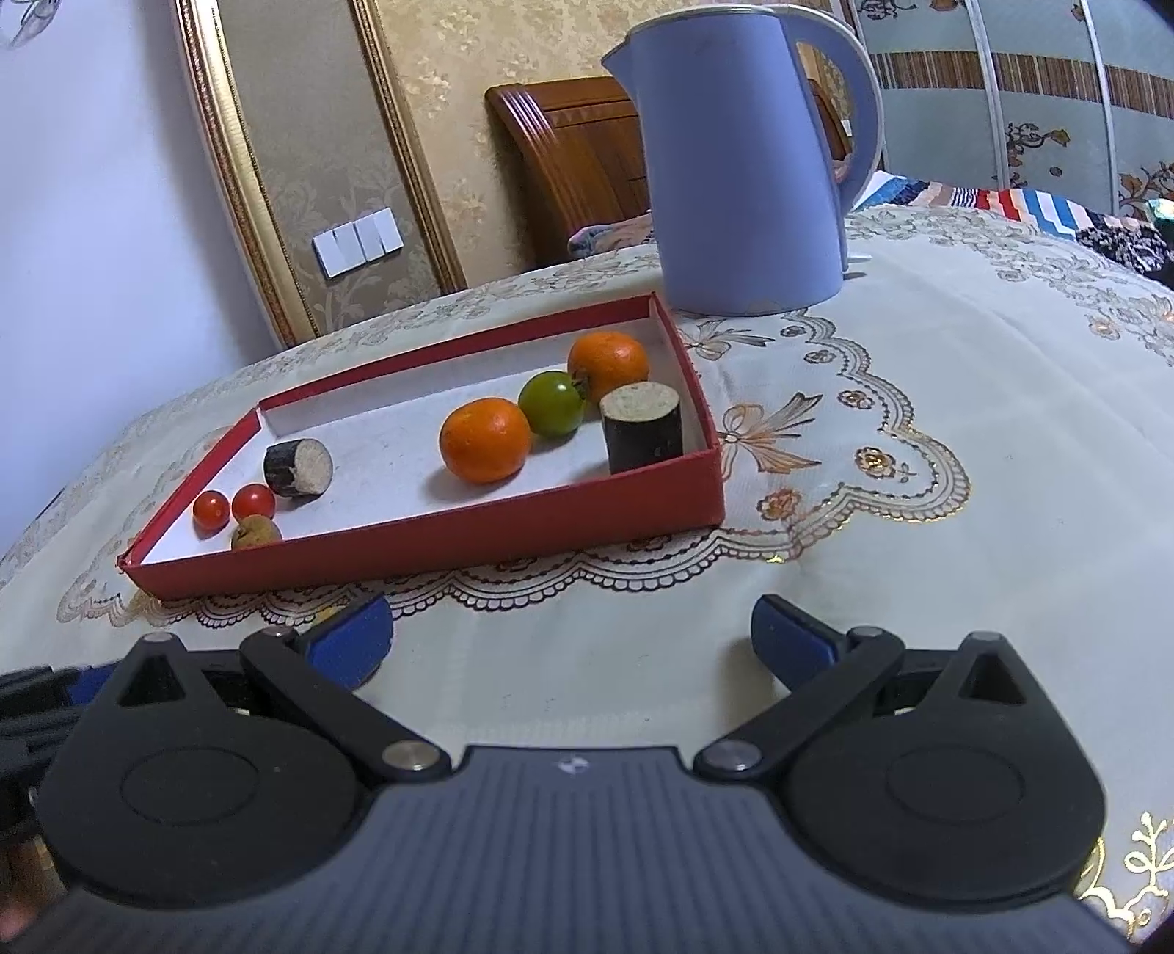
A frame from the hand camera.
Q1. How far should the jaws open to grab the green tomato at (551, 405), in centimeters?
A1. 3.4 centimeters

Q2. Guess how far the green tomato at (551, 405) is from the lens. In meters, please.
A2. 0.266 meters

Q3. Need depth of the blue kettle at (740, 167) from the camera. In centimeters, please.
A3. 32.5 centimeters

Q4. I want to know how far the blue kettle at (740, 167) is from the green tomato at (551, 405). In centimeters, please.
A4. 22.4 centimeters

